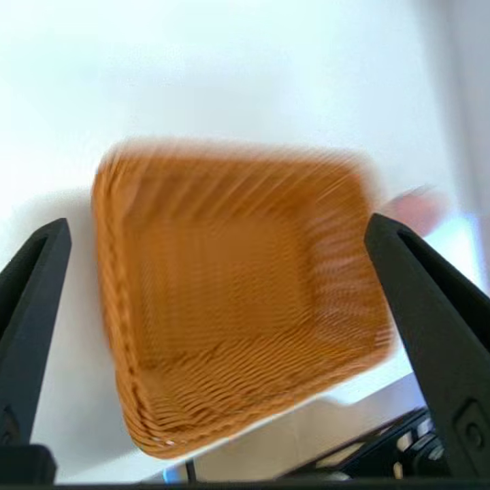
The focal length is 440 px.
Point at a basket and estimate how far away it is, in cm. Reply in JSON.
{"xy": [239, 286], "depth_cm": 42.1}
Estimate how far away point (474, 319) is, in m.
0.090
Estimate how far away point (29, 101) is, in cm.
33.7
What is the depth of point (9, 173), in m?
0.321
